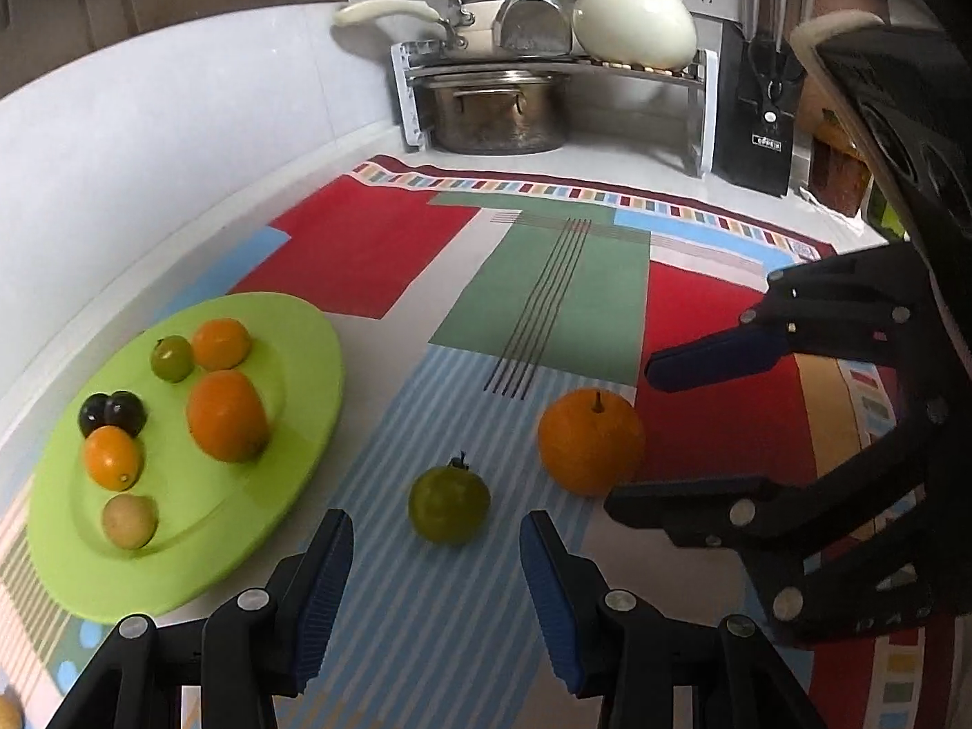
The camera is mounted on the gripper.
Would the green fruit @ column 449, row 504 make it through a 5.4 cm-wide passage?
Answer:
yep
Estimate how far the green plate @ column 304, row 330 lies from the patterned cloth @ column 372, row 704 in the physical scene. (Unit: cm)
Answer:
~18.4 cm
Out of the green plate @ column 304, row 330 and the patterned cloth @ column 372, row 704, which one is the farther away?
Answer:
The green plate, it's more distant.
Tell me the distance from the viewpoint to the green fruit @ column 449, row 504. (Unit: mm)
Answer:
The depth is 136 mm.
